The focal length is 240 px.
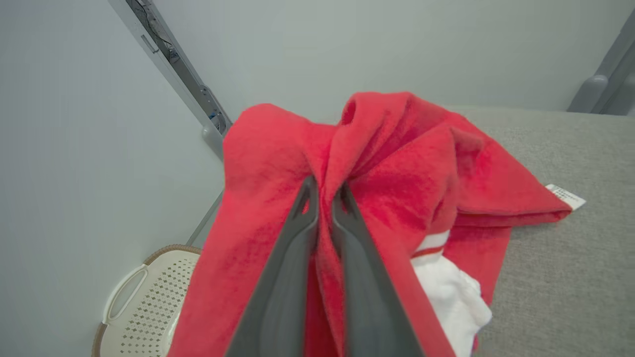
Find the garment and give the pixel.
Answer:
[397,164]

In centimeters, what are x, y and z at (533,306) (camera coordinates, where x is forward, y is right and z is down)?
(14.8, 13.9, 8.8)

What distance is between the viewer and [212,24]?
618 mm

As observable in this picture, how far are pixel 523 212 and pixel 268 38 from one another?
2.051ft

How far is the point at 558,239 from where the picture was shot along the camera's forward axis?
0.167 meters

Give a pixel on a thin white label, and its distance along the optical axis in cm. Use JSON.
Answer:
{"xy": [565, 196], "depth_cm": 18.5}

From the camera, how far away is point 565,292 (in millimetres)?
147

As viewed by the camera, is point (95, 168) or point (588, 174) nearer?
point (588, 174)

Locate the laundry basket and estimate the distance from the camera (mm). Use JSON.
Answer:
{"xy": [149, 298], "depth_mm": 519}

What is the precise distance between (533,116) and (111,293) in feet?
2.425

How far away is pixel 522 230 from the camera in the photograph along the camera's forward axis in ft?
0.585

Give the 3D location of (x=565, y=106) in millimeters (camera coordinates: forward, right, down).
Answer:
(486, 523, -135)

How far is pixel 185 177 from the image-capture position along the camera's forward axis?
0.583 m

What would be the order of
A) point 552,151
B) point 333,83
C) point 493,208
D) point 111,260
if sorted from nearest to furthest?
point 493,208, point 552,151, point 111,260, point 333,83

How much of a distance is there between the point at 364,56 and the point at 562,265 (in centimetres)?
52.1

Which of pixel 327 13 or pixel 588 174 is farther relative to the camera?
pixel 327 13

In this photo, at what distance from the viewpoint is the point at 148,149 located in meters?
0.486

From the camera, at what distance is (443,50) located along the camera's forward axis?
19.32 inches

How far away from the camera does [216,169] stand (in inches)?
26.43

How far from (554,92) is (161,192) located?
0.859 meters
